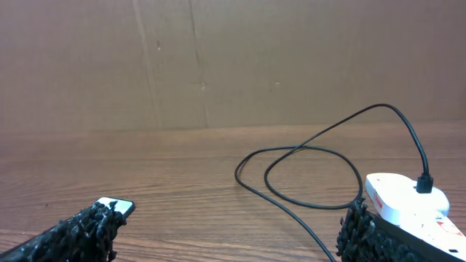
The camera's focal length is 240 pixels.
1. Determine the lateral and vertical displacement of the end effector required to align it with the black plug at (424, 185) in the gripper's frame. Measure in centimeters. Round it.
It's 22 cm right and 10 cm down.
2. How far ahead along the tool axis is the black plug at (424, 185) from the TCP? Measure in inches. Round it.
Roughly 6 in.
